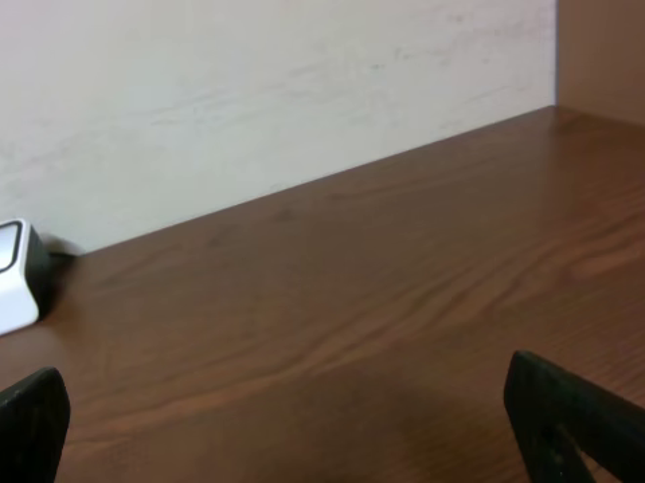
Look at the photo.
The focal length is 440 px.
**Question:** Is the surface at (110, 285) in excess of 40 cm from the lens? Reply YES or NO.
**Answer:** YES.

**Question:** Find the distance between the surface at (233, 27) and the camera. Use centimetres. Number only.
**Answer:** 50.5

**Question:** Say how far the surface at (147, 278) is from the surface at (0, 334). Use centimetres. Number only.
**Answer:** 16.6

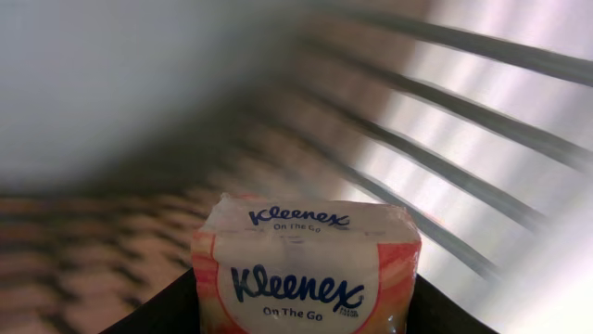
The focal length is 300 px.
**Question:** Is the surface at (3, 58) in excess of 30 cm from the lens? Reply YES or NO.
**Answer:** NO.

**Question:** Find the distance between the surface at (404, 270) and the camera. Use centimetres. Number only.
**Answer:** 6.2

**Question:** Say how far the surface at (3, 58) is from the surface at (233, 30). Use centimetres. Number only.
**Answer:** 13.8

